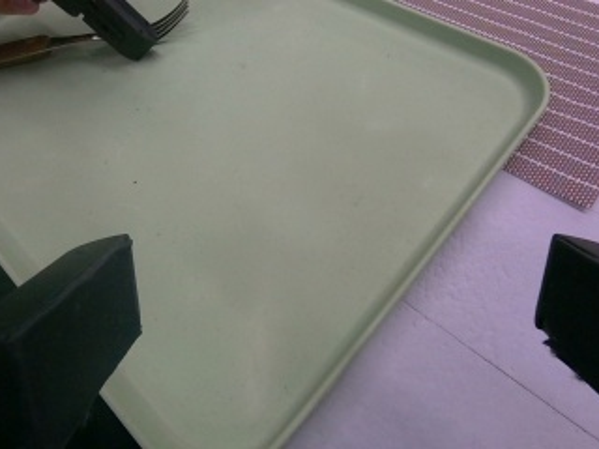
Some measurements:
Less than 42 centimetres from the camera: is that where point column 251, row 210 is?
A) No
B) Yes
B
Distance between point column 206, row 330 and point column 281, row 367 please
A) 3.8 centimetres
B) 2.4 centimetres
A
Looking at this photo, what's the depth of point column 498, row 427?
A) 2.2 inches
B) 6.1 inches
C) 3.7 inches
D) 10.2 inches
B
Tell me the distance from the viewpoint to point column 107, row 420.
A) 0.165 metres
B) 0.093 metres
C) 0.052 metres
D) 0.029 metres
A
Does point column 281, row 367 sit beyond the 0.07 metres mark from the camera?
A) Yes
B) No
A
